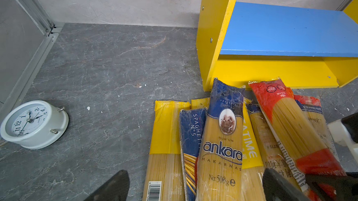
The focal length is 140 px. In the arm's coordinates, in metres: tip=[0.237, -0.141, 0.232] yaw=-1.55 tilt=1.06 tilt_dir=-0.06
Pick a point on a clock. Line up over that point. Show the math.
Clock: at (33, 124)
Spot straight below the gripper: (181, 191)
Gap right in the picture: about -0.294 m
Gap up in the picture: about 0.107 m
Picture right, in the arm's axes = (cos(yaw), sin(yaw)) = (cos(-1.55), sin(-1.55)) = (0.021, -1.000)
Picture up, in the arm's axes = (-sin(yaw), cos(yaw)) = (1.000, 0.021)
Move = gap right * picture right + gap up * picture up = -0.294 * (0.021, -1.000) + 0.107 * (1.000, 0.021) = (0.101, 0.296) m
New position = tip + move = (0.237, -0.141) + (0.101, 0.296) = (0.338, 0.155) m
Length of the move = sqrt(0.101^2 + 0.296^2) = 0.313 m
Lined up already (within 0.02 m)? 0.313 >= 0.02, so no
